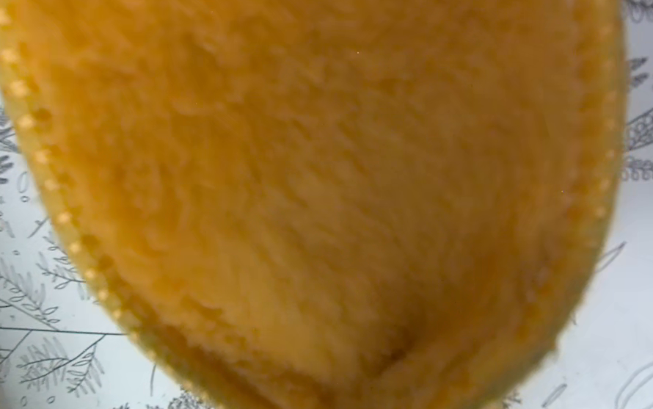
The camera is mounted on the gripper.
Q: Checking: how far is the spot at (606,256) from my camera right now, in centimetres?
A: 12.7 centimetres.
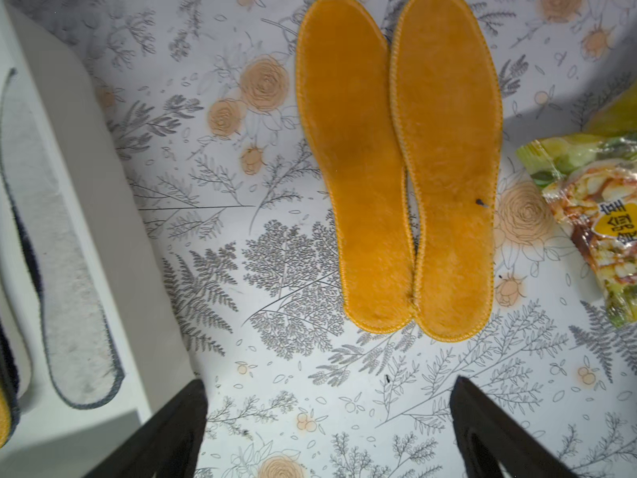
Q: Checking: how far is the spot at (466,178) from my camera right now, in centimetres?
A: 18.8 centimetres.
